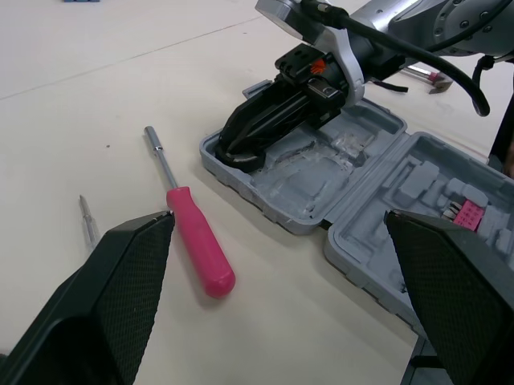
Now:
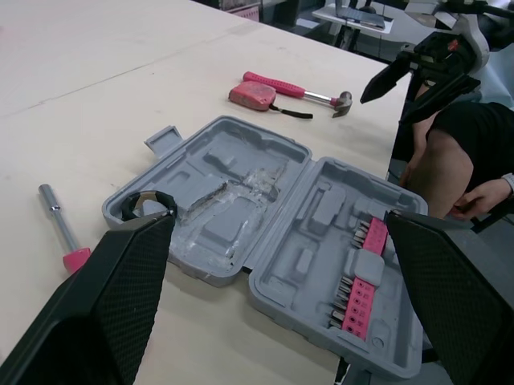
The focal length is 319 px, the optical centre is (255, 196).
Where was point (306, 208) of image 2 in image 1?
[393, 178]
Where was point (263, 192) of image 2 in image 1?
[350, 156]
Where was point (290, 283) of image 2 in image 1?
[366, 246]
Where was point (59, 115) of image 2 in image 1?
[166, 61]
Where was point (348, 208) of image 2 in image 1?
[439, 187]
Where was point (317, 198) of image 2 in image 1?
[406, 171]
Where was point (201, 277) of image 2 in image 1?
[281, 222]
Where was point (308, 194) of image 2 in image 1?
[398, 165]
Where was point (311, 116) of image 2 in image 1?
[406, 90]
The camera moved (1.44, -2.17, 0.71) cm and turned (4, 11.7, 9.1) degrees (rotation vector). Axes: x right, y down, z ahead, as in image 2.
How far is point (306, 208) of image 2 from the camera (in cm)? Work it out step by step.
Same point in image 1: (393, 178)
Lens distortion: small
With the camera's turn undone = (393, 178) rotated by (-4, -11.7, -9.1) degrees = (318, 185)
Disparity in y = 185 - 208 = -23 px
Pixels from centre = 185 - 196 = -11 px
Depth = (focal length * move down - pixels from centre * move ahead) / disparity = (319 * (-2.17) - (-11) * 0.71) / (-23) = (-692.23 - (-7.81)) / (-23) = -684.42 / (-23) = 29.8 cm
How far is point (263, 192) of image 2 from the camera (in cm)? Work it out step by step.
Same point in image 1: (350, 156)
Lens distortion: small
With the camera's turn undone = (350, 156) rotated by (-4, -11.7, -9.1) degrees = (277, 171)
Disparity in y = 171 - 192 = -21 px
Pixels from centre = 171 - 196 = -25 px
Depth = (focal length * move down - pixels from centre * move ahead) / disparity = (319 * (-2.17) - (-25) * 0.71) / (-21) = (-692.23 - (-17.75)) / (-21) = -674.48 / (-21) = 32.1 cm
